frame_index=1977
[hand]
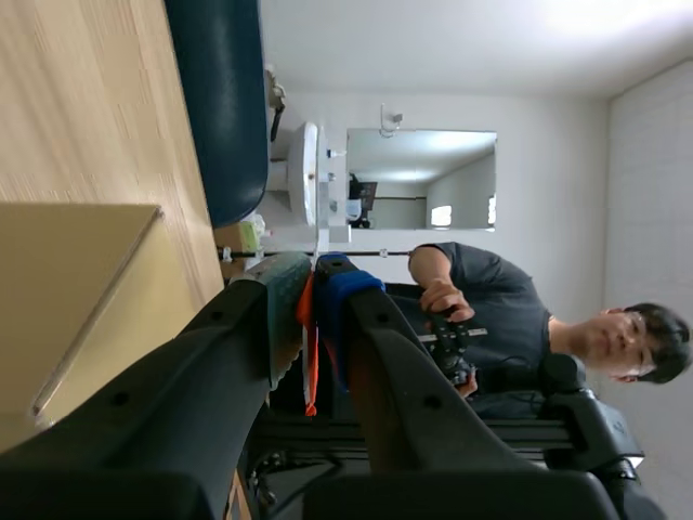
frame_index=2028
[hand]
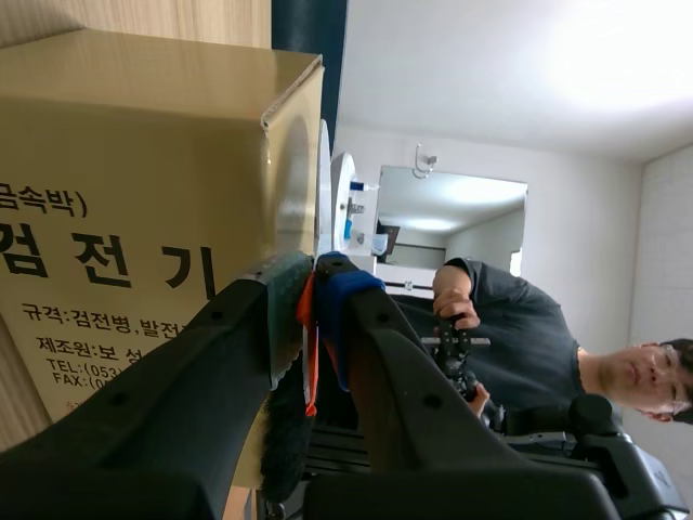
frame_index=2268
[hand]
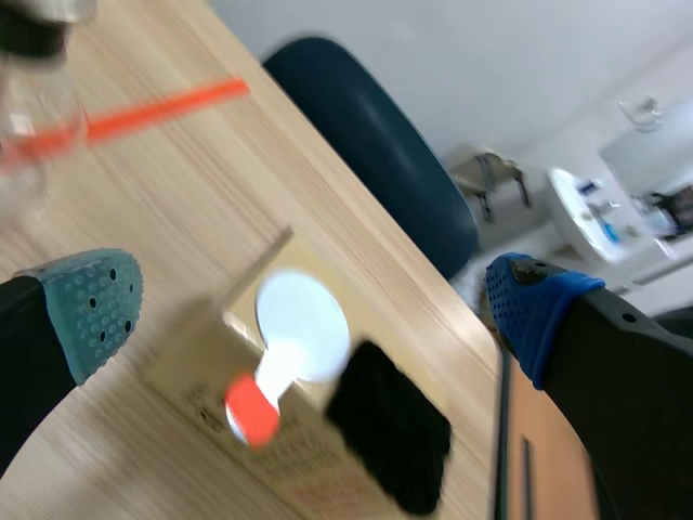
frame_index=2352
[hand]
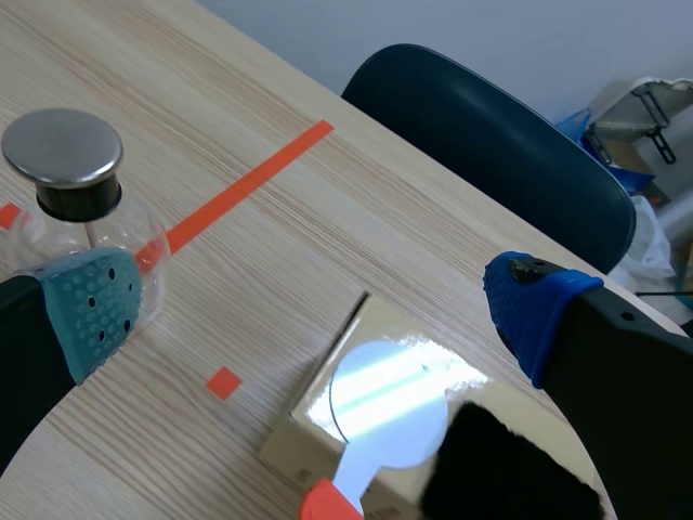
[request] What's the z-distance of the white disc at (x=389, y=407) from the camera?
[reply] 0.8ft
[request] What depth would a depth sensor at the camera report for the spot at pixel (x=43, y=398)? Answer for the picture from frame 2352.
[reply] 0.3ft
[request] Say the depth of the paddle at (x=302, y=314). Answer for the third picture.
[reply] 0.8ft
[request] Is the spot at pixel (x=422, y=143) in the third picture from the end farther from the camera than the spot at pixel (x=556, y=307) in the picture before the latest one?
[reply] yes
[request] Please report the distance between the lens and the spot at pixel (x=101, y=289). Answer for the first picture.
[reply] 0.5ft
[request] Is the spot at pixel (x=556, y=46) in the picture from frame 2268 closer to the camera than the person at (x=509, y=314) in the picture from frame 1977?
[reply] no
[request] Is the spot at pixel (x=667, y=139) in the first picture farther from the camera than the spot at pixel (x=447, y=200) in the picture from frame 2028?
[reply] no
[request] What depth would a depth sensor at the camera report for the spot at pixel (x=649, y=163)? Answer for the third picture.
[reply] 7.4ft
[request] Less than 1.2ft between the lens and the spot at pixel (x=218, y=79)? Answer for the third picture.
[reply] no
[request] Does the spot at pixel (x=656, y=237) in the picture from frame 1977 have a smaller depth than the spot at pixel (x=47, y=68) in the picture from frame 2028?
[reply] no
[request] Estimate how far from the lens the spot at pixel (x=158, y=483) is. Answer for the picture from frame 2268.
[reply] 0.8ft
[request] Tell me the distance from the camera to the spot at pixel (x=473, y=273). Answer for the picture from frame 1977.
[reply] 3.4ft
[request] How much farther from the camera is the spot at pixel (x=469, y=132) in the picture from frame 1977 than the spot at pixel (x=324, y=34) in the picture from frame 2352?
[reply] 4.7ft
